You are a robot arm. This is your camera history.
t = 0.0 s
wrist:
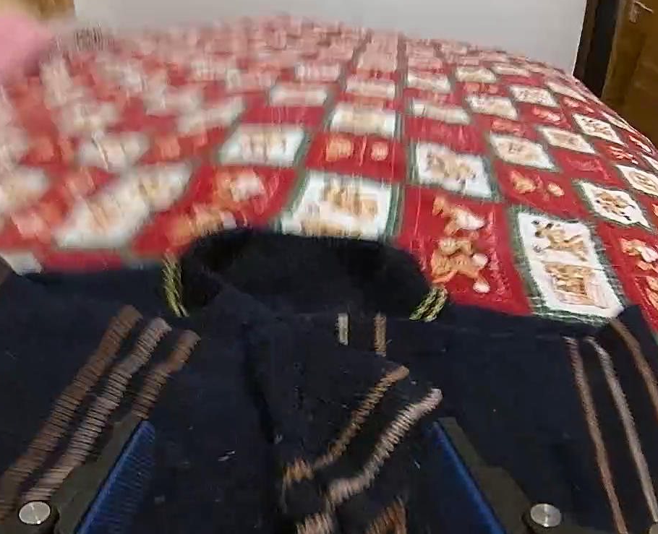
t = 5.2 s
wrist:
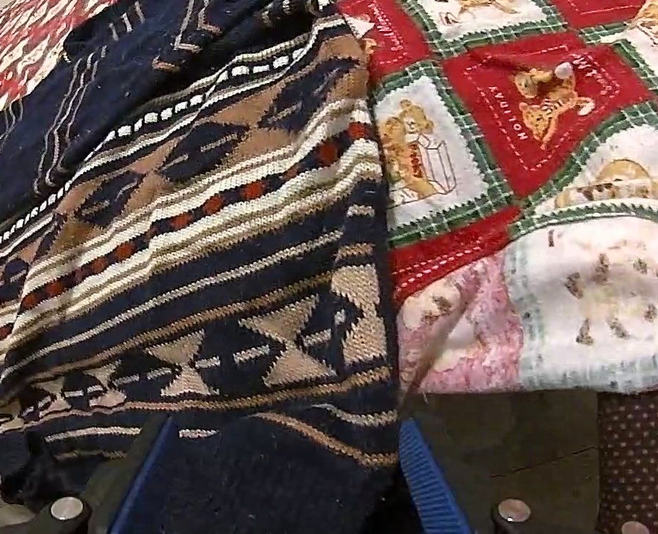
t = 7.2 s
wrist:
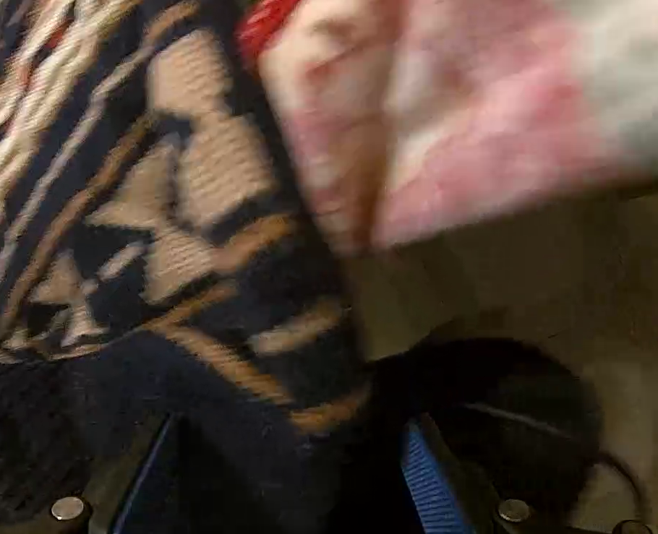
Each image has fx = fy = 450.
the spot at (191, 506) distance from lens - 3.7 inches
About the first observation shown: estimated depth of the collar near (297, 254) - 10.4 inches
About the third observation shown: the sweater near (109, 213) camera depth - 5.3 inches
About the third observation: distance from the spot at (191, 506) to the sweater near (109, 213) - 3.8 inches
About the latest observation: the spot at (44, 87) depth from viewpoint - 5.2 inches
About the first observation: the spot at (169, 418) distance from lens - 6.7 inches
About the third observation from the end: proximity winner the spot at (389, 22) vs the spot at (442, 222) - The spot at (442, 222)
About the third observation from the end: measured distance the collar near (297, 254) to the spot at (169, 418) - 5.0 inches
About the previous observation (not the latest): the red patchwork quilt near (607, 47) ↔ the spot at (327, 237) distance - 7.4 inches
